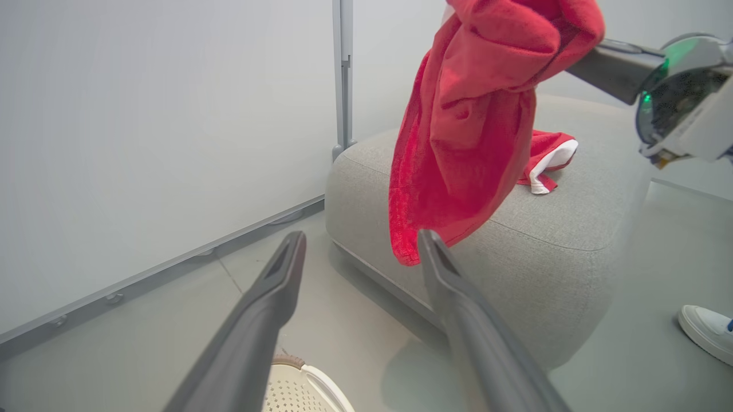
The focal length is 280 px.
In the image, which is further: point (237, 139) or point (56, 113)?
point (237, 139)

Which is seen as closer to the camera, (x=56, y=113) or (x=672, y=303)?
(x=56, y=113)

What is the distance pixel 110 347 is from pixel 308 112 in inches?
27.34

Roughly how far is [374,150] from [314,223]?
410 mm

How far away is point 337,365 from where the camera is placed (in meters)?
0.53

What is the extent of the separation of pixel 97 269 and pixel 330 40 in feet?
2.50

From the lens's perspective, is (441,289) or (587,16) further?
(587,16)

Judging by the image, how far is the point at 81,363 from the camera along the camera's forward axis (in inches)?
19.76

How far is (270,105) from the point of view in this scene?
0.70 m

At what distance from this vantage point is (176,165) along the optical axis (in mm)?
596

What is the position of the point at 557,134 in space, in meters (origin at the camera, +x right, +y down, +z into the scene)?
(0.294, -0.098, 0.419)

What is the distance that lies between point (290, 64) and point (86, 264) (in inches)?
24.33

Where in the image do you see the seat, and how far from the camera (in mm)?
[544, 241], 360 mm

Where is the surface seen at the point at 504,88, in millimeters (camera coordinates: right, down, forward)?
(83, -66, 165)

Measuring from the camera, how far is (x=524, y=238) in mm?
370

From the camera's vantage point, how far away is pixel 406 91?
107.0 cm

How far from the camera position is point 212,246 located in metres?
0.74

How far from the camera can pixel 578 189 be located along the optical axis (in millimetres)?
417

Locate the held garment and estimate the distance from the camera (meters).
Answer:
[469, 125], 0.189 meters
